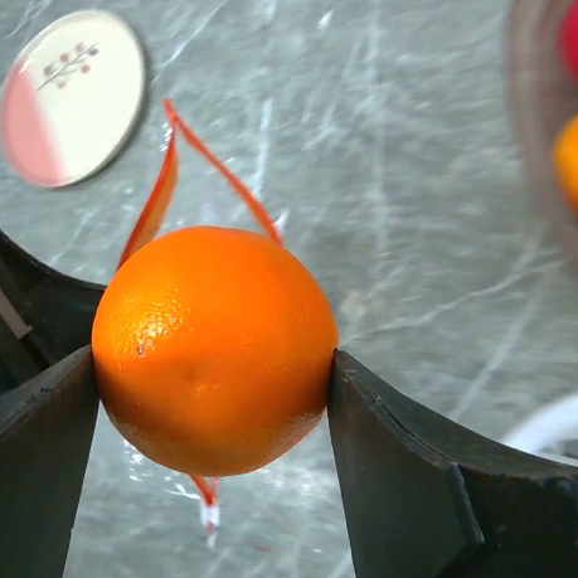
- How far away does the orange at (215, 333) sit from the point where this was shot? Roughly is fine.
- Close to 12 centimetres.
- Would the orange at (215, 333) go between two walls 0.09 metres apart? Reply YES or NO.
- YES
